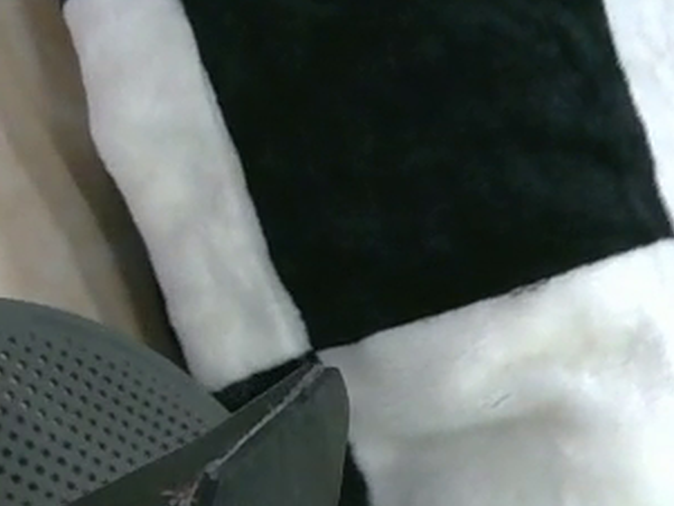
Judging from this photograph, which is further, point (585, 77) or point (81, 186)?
point (81, 186)

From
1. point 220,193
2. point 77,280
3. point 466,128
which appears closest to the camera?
point 466,128

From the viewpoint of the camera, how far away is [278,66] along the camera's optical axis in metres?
0.335

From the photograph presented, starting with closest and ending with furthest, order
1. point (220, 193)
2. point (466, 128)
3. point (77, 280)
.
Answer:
point (466, 128) < point (220, 193) < point (77, 280)

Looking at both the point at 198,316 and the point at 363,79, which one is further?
the point at 198,316

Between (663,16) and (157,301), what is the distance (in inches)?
9.21

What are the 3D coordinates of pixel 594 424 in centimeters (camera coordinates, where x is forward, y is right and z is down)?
(30.4, 8.3, 5.6)

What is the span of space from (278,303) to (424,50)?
0.323 ft

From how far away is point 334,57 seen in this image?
0.330 metres

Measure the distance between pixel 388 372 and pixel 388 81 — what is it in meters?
0.096

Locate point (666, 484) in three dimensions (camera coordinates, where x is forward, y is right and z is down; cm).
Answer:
(30.4, 10.8, 7.7)

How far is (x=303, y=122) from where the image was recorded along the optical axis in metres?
0.331

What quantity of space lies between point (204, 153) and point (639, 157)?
0.499 ft

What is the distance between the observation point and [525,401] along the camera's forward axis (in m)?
0.309

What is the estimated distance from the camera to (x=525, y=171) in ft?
1.052

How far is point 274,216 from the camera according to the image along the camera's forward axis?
13.23 inches

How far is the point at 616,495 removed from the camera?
0.979ft

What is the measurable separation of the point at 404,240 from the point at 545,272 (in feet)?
0.156

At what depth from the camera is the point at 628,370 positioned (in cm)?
31.2

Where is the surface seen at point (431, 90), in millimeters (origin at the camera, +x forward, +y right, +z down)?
(325, 32, -54)

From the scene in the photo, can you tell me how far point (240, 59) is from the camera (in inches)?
13.41

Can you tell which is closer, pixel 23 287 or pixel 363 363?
pixel 363 363

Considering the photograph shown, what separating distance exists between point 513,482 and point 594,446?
2.8cm
